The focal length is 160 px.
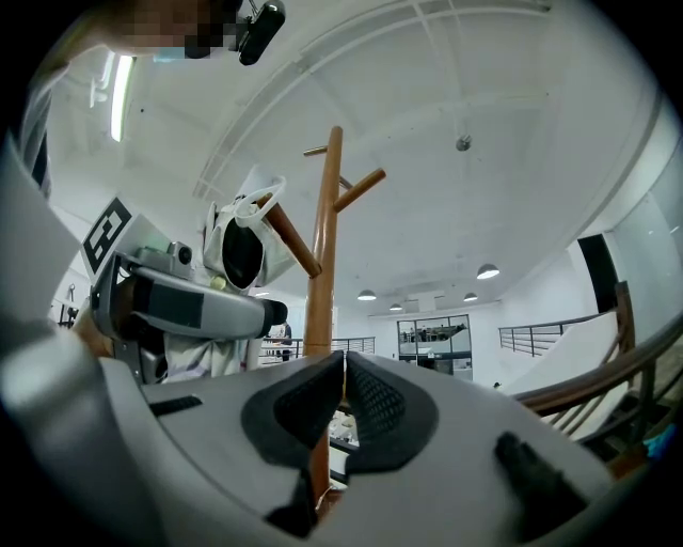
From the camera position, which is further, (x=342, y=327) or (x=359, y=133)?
(x=342, y=327)

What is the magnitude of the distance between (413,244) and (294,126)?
355.8 centimetres

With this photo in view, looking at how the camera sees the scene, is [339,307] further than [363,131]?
Yes

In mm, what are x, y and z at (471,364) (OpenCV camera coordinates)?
(5118, 3646, 4922)

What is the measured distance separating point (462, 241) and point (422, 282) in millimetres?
2301

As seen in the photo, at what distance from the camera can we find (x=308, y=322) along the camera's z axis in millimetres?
173

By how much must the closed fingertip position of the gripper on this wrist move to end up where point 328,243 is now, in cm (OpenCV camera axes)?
(-1.2, -9.3, 10.1)

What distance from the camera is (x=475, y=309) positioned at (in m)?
5.64

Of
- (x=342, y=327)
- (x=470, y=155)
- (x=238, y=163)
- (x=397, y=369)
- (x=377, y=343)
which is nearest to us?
(x=397, y=369)

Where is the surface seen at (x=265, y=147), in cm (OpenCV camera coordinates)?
(-118.5, -191.5, 195.3)

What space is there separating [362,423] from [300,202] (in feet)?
11.29

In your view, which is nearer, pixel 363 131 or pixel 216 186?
pixel 363 131

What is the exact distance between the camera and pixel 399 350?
21.876ft

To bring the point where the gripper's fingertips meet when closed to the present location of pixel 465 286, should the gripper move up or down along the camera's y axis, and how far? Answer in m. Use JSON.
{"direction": "down", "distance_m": 0.462}

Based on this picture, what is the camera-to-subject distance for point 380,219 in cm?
334.6

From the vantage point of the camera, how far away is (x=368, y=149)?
2.05 m

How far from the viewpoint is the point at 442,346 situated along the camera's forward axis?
5.88m

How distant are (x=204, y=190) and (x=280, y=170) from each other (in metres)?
1.66

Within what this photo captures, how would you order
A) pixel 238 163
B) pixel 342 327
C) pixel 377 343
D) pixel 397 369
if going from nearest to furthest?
pixel 397 369, pixel 238 163, pixel 342 327, pixel 377 343

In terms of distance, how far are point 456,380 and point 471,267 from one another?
19.815 ft

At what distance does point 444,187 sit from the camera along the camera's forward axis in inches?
95.72

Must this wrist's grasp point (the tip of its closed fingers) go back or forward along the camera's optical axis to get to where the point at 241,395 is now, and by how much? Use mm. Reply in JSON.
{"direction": "back", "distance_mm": 58}

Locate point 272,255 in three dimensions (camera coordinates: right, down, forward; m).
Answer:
(-0.058, -0.015, 0.127)

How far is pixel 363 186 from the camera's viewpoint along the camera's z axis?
0.22 metres

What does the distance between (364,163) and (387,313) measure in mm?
6237

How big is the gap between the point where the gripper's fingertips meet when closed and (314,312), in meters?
0.07

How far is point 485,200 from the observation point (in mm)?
2416
